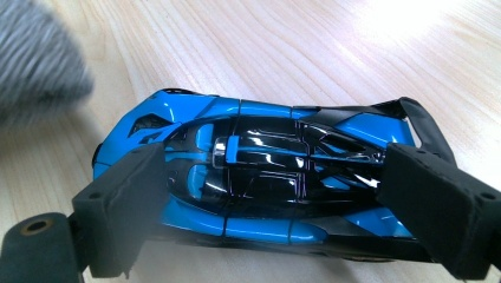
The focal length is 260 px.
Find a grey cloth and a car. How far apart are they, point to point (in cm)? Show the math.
Grey cloth: at (46, 79), depth ≈ 11.2 cm
Car: at (273, 166), depth ≈ 9.4 cm
Offset in the image plane ≈ 10.4 cm
Depth offset = 11.2 - 9.4 = 1.8 cm
Total distance = √(offset in the image plane² + depth offset²) = √(10.4² + 1.8²) = 10.6 cm
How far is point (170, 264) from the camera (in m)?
0.108
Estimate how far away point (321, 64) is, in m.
0.169
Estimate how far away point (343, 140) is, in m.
0.106
